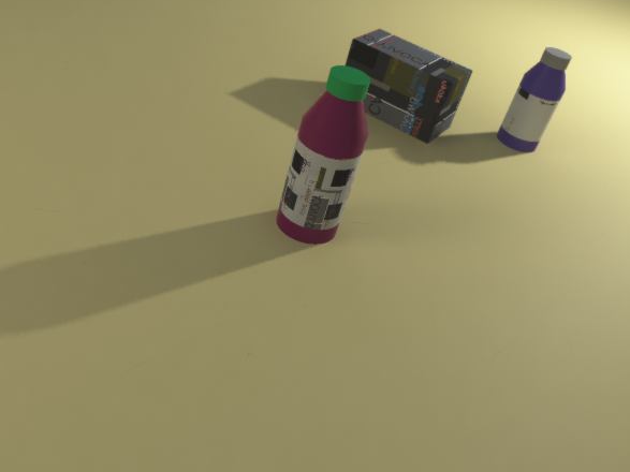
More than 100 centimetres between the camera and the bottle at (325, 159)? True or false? False.
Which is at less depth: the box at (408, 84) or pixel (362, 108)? Pixel (362, 108) is nearer.
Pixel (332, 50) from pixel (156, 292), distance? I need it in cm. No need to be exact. 53 centimetres
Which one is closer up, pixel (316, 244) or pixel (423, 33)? Pixel (316, 244) is closer to the camera.
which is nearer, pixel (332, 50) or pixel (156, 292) Pretty sure it's pixel (156, 292).
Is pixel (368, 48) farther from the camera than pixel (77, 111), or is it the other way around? Pixel (368, 48) lies farther out.
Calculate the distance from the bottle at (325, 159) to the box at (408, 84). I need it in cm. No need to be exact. Roughly 26 centimetres.
